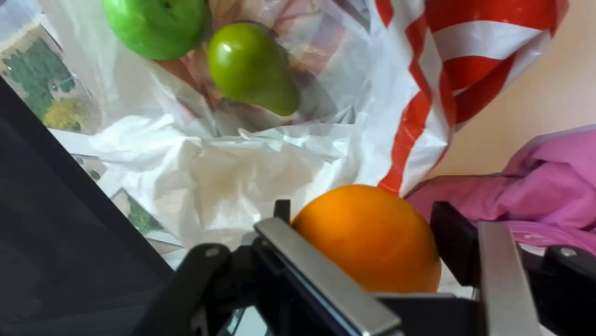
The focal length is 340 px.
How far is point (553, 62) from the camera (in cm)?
26.4
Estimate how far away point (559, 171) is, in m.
0.281
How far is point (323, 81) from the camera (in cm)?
32.8
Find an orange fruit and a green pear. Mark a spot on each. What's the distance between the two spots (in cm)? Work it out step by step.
Orange fruit: pixel (367, 243), depth ≈ 13.6 cm
Green pear: pixel (251, 67), depth ≈ 27.9 cm
Gap across the image ≈ 13.1 cm
Depth gap = 27.9 - 13.6 = 14.3 cm
Straight-line distance = √(gap across the image² + depth gap²) = √(13.1² + 14.3²) = 19.4 cm
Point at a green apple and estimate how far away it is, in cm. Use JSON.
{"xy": [156, 25], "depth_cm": 26.2}
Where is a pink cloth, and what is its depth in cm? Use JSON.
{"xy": [554, 182], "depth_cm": 28.3}
